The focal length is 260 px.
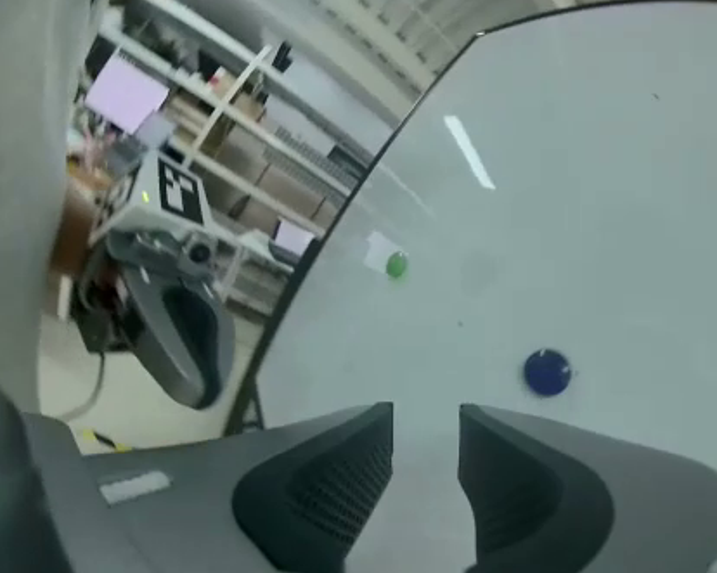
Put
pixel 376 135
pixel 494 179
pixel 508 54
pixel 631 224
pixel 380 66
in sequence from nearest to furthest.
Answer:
1. pixel 631 224
2. pixel 494 179
3. pixel 508 54
4. pixel 380 66
5. pixel 376 135

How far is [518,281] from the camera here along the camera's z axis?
0.551 ft

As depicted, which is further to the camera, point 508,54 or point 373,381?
point 508,54

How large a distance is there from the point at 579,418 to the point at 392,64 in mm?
3060

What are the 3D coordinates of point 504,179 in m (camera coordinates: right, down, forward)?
(0.134, -0.104, 0.210)

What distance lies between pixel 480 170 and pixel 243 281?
283.9 cm

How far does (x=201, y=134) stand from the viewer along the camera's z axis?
1.770 metres

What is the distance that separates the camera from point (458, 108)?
1.065ft

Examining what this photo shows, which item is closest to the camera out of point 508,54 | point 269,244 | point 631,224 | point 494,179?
point 631,224

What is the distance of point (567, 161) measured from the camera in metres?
0.162

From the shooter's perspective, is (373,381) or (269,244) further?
(269,244)

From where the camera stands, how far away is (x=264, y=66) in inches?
67.78

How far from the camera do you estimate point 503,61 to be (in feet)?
0.944

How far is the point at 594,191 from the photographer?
0.136 metres

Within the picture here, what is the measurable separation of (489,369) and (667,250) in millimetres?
145

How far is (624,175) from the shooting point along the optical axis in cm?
11.9

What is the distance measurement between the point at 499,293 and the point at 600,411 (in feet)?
0.353

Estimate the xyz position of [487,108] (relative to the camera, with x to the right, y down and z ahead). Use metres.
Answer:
(0.156, -0.237, 0.272)

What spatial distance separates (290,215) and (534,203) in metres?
2.442

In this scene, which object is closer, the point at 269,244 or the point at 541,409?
the point at 541,409

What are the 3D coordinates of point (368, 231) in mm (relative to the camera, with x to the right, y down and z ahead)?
(12, -80, 376)

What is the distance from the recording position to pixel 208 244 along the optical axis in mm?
215

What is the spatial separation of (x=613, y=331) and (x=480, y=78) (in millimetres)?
419
